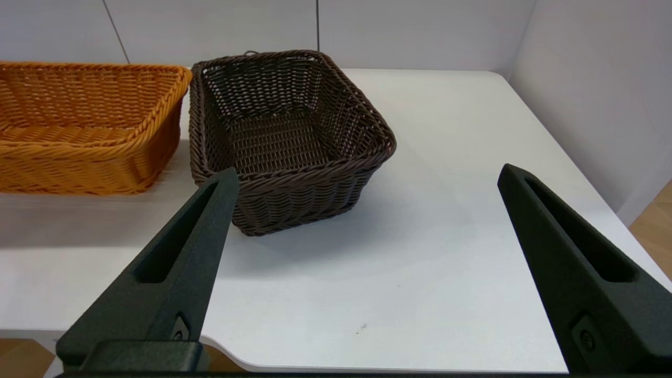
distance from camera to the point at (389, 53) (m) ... 0.702
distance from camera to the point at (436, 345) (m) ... 0.269
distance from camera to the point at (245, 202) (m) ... 0.310
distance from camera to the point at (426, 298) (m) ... 0.302
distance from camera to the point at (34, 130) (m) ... 0.508
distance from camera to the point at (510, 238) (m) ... 0.359
